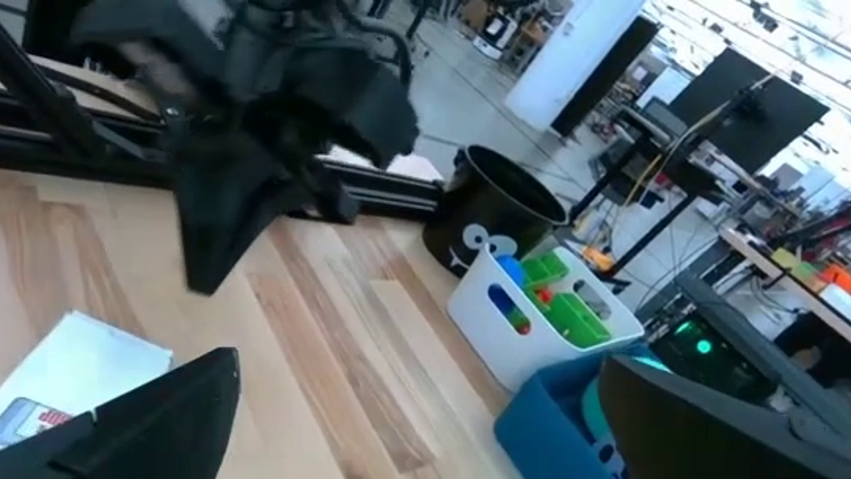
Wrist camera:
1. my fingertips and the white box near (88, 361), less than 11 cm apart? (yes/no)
no
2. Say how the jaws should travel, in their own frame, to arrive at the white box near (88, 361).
left by 16.0 cm, down by 7.5 cm, forward by 13.9 cm
